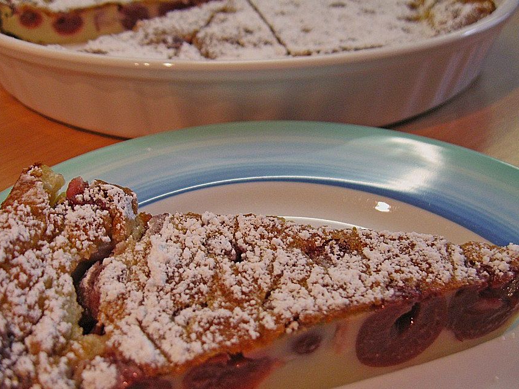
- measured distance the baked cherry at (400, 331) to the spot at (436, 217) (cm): 3.4
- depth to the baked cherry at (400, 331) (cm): 12.7
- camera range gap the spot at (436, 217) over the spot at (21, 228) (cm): 3.2
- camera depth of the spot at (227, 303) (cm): 11.7
